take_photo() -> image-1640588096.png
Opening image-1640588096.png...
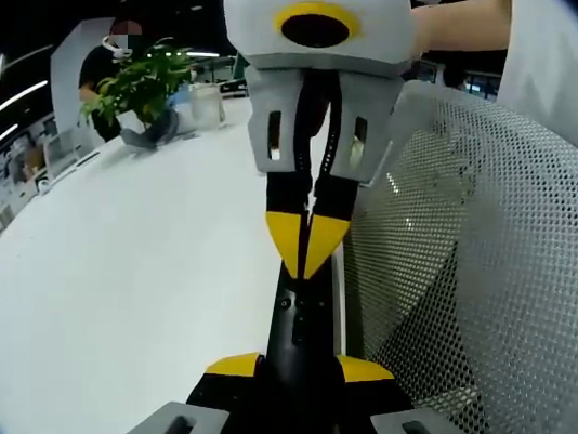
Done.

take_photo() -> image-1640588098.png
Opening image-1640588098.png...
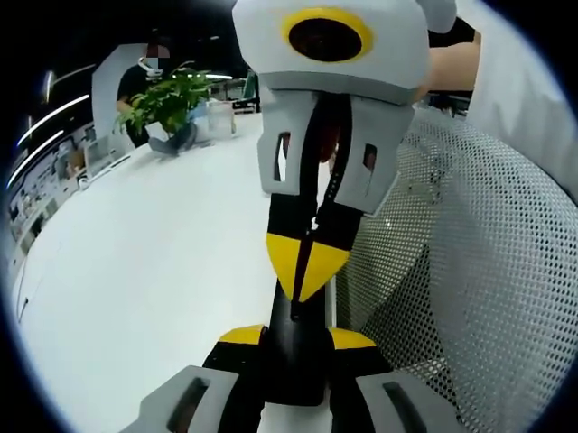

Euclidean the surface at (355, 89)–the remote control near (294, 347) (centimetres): 13.9
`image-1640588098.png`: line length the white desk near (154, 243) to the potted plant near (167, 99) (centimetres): 51.7
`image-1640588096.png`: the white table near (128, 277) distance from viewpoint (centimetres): 17.3
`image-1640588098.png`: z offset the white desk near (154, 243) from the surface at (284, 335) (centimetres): 8.5
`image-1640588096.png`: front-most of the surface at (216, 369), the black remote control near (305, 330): surface at (216, 369)
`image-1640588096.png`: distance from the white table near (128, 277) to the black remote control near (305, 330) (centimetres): 17.3
